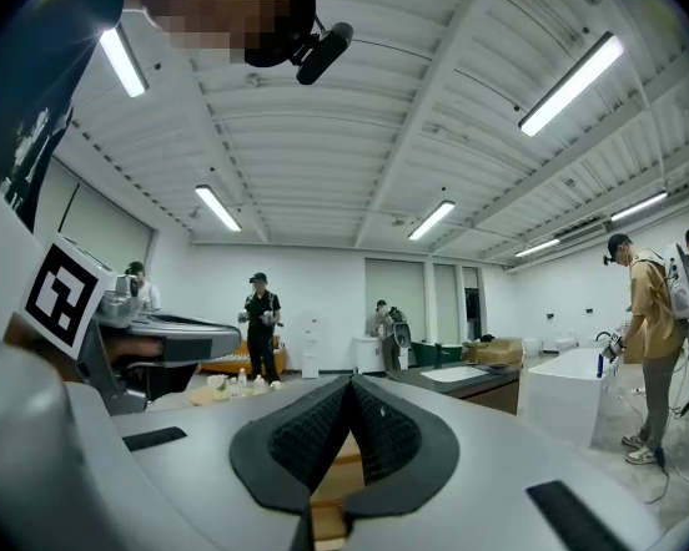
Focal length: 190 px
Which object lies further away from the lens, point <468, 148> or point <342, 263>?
Point <342, 263>.
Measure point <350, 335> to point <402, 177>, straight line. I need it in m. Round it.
2.9 metres.
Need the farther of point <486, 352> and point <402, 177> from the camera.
Point <486, 352>.
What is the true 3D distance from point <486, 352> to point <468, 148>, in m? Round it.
3.4 metres.
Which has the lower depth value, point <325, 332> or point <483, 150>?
Point <483, 150>.
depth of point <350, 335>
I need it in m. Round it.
3.7 metres.
